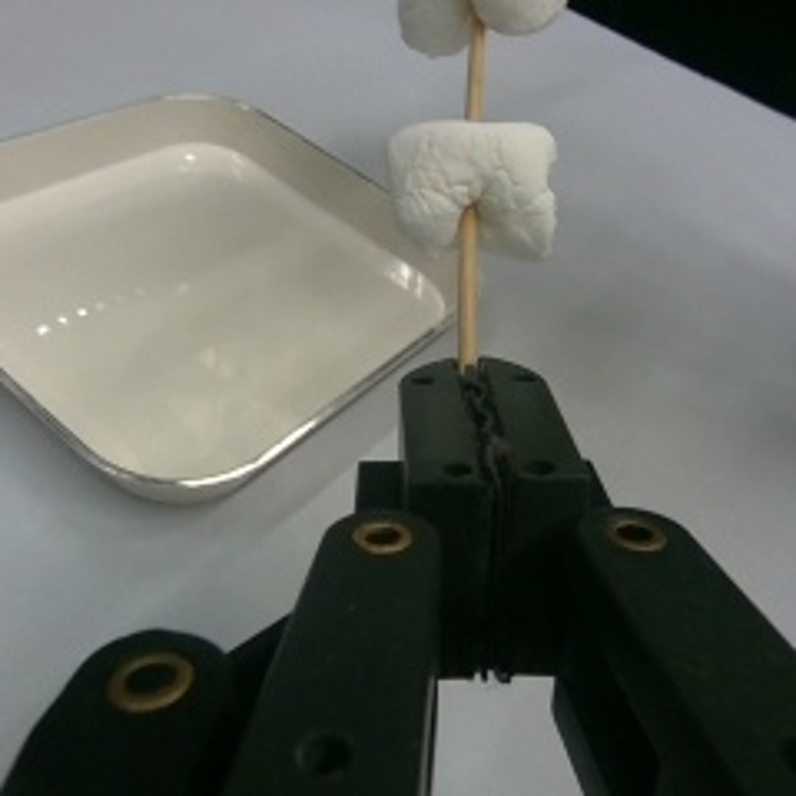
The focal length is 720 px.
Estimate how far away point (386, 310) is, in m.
0.25
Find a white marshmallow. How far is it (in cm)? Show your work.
Position in the image: (462, 164)
Edges: (394, 184), (550, 191)
Span in pixels = √((550 - 394)² + (191 - 184)²) = 156 px
Actual span ≈ 2.8 cm
Depth = focal length × actual span / span in pixels = 720 × 2.8 / 156 = 12.9 cm
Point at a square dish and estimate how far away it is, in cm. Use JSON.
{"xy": [160, 263], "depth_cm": 24.1}
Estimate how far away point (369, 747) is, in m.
0.05
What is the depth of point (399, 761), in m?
0.05
